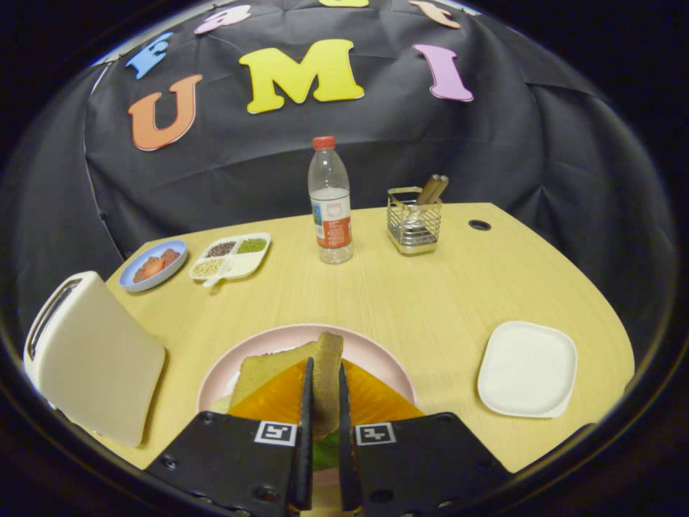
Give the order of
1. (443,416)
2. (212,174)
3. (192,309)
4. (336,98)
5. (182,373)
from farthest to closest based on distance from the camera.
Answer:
(212,174), (336,98), (192,309), (182,373), (443,416)

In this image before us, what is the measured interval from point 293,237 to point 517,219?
915mm

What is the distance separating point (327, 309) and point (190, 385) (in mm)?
222

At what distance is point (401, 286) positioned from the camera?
342mm

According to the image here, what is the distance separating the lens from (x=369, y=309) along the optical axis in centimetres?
30.5

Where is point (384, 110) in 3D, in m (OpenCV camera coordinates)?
(0.130, -0.525, 0.567)

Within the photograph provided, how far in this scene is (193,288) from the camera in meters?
0.36

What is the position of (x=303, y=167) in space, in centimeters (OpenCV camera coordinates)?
(-12.3, -31.9, 64.9)

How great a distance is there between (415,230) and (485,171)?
0.60 m

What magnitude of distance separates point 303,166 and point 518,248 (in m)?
0.64

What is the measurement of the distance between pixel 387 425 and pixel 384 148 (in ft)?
2.48

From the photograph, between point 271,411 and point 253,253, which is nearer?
point 271,411

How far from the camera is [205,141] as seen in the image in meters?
0.53

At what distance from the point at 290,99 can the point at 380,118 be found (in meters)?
0.29

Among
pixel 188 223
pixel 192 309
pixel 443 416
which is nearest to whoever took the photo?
pixel 443 416

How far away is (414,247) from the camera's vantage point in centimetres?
40.4

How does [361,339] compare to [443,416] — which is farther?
[361,339]

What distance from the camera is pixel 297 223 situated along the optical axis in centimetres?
58.4

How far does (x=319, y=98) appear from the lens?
529mm

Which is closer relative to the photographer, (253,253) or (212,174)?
(253,253)

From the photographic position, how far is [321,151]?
300 millimetres

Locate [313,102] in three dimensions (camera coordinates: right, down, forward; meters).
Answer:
(-0.087, -0.542, 0.537)

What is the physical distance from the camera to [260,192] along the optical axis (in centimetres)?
67.0
